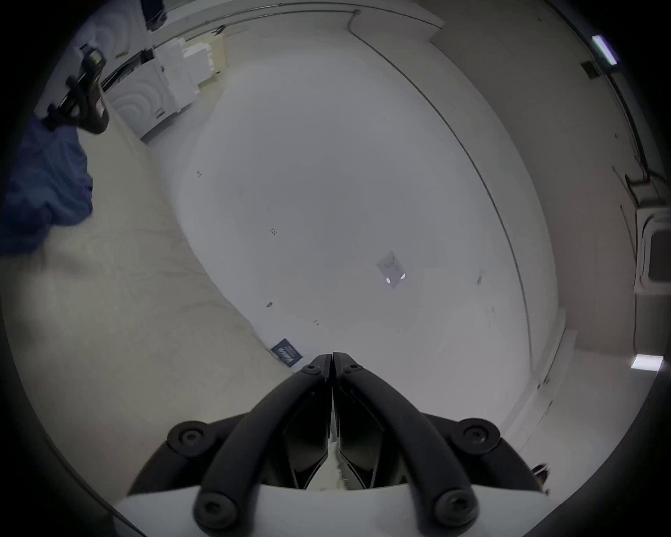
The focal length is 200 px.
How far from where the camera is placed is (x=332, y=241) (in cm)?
127.0

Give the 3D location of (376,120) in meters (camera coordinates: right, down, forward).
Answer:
(0.344, -1.259, 1.360)

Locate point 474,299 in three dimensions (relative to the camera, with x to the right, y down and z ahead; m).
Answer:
(1.384, 0.308, 1.665)

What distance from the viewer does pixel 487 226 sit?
1749 millimetres

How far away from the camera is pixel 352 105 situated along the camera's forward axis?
1.300 meters

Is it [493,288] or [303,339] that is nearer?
[303,339]

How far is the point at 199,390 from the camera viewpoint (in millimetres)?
347

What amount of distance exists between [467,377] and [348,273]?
1848 millimetres

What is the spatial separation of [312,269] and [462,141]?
2.233 m

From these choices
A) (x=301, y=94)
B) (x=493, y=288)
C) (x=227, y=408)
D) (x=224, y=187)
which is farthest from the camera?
(x=493, y=288)

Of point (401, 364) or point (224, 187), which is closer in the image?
point (224, 187)

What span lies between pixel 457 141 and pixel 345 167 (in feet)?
5.028

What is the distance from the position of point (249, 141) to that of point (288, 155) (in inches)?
12.01

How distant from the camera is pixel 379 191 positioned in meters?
1.361

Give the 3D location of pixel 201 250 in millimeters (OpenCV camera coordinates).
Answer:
(-823, -111, 1039)

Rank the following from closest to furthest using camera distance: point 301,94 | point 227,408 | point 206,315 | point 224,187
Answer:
point 227,408
point 206,315
point 224,187
point 301,94

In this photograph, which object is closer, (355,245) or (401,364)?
(355,245)

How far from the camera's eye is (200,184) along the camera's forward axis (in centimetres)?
102.3

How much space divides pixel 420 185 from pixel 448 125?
1138 millimetres

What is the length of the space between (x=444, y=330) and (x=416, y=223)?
96.3 cm

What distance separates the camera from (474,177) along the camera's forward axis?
5.616 feet

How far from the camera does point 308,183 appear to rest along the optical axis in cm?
122.2

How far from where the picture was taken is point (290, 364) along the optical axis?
3.867 ft
